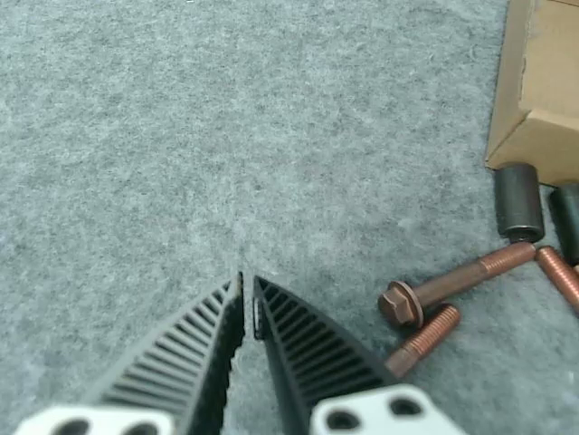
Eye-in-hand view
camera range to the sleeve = 16.9 centimetres.
